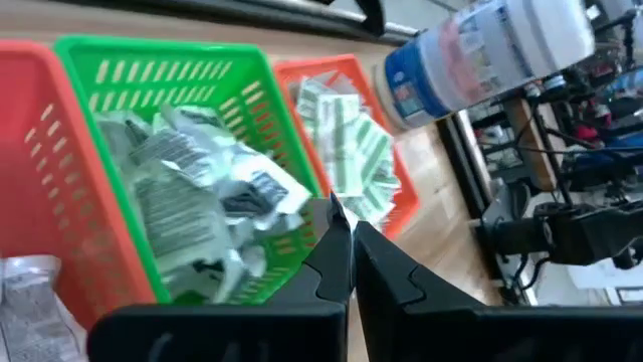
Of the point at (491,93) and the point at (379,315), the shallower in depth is the point at (379,315).
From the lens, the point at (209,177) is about sixteen centimetres away.
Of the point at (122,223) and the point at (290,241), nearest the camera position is the point at (122,223).
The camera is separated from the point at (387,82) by forty-one centimetres.
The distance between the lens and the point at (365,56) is forty-three centimetres.
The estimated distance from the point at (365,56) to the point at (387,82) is five centimetres.
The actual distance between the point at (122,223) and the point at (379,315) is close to eleven centimetres.
